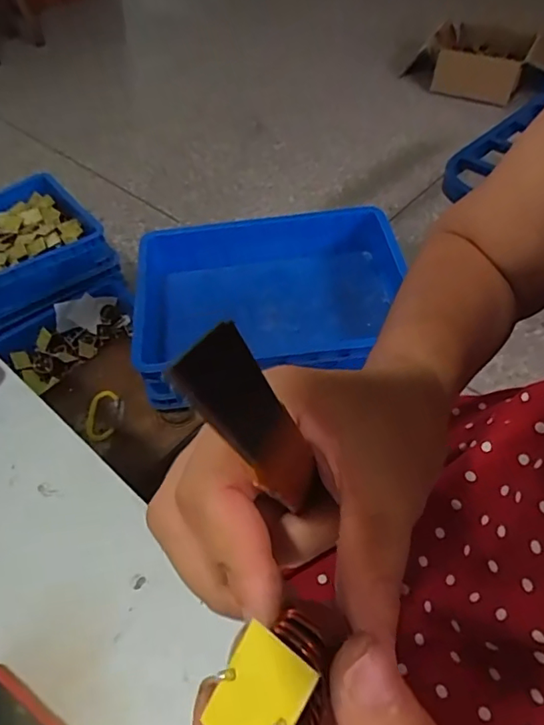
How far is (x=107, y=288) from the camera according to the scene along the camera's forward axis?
116.7 centimetres

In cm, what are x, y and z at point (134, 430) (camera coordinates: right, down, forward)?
(-20.5, 10.1, 78.6)

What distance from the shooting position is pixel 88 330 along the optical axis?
116.7cm

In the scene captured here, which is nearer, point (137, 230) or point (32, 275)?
point (32, 275)

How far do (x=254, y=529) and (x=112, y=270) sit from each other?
1.13 m

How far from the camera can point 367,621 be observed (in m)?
0.14

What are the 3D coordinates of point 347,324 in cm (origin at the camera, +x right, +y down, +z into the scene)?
(12.4, -6.2, 86.8)

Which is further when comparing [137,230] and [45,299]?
[137,230]

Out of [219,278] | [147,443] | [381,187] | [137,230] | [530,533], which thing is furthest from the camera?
[381,187]

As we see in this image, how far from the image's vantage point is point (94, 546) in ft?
0.99

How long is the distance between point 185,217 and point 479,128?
107.3cm

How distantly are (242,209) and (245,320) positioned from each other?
896 mm

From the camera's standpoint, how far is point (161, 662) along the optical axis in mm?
266

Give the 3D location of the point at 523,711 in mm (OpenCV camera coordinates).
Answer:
(151, 209, 315)

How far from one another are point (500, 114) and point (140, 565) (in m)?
2.06

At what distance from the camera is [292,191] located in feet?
5.41

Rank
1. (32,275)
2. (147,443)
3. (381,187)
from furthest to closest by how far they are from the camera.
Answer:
(381,187) > (32,275) > (147,443)

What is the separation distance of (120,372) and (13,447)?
49.5 centimetres

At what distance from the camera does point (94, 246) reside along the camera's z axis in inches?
44.62

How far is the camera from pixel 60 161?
1.75 metres

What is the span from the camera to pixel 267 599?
0.443 ft

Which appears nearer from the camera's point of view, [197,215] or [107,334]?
[107,334]

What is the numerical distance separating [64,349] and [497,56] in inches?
74.44
